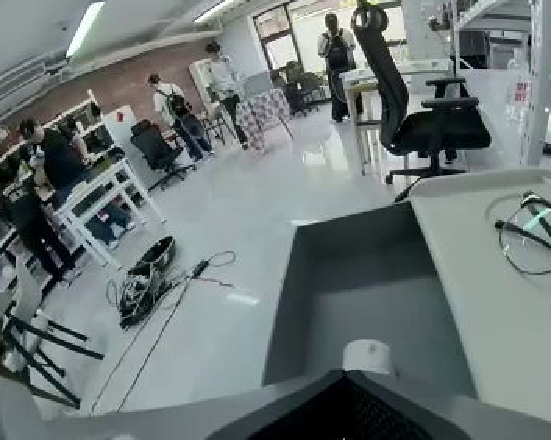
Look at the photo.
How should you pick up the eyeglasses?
Gently by the frame, avoiding the lenses.
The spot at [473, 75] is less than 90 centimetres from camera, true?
no
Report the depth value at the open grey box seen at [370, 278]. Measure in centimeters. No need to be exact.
22 centimetres
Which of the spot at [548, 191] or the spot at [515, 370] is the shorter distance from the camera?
the spot at [515, 370]
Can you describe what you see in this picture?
A bright workroom with several people standing near tables and shelves, black office chairs, a tangle of cables on the shiny floor, and an open grey container in the foreground beside a pale surface with eyeglasses on it.
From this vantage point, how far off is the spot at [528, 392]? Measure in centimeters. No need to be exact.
5 centimetres
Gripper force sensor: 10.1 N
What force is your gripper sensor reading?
My gripper force sensor reads 10.1 N.
